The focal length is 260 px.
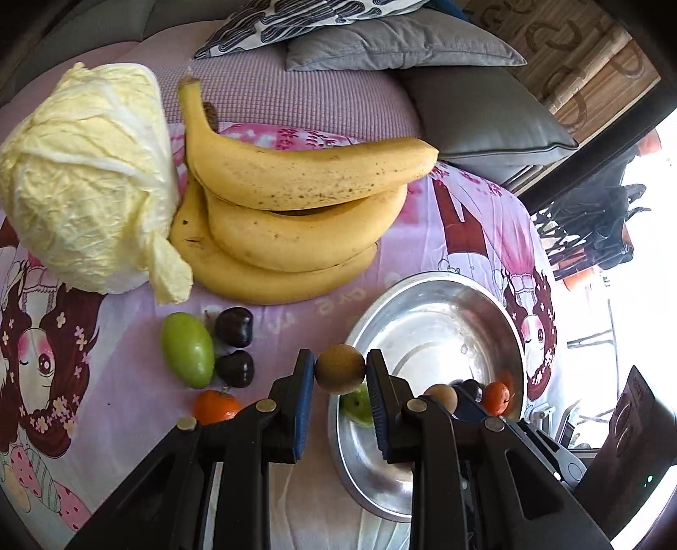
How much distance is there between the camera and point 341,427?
172mm

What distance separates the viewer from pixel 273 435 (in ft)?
0.230

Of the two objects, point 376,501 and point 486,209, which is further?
point 486,209

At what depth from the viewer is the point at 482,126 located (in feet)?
0.994

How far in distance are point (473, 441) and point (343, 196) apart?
14.6cm

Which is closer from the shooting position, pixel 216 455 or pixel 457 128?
pixel 216 455

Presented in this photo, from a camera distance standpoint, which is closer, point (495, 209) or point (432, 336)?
point (432, 336)

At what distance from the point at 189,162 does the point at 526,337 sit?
15.84 inches

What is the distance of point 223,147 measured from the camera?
0.107 m

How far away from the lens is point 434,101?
33.5cm

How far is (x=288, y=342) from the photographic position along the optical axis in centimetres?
19.9

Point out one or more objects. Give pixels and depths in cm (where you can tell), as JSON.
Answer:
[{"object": "small round brown fruit", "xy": [340, 369], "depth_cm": 11.8}, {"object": "orange", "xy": [215, 406], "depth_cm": 14.4}, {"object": "steel bowl", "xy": [427, 296], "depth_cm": 23.4}, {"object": "green fruit", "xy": [186, 349], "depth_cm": 14.5}, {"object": "pale cabbage", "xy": [84, 178]}, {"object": "pink printed cloth", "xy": [105, 423]}]

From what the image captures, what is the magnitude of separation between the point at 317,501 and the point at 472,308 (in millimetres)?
240

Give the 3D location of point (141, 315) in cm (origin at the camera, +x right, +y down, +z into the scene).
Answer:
(-15.5, 1.9, 16.3)

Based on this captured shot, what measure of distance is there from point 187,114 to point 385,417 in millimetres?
160

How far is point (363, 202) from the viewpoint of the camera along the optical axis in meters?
0.183

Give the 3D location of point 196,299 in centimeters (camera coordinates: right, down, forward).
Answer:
(-10.9, 0.7, 18.1)

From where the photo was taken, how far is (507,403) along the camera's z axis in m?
0.219
